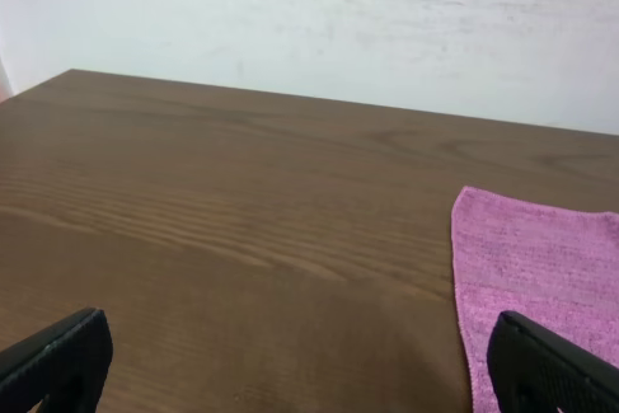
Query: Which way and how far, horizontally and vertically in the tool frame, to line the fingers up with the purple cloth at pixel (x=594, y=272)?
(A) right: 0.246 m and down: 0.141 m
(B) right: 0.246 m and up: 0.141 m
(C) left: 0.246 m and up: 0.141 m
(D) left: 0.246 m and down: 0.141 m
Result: (A) right: 0.246 m and down: 0.141 m
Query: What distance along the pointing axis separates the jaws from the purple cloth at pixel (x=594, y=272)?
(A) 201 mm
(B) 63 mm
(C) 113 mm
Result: (A) 201 mm
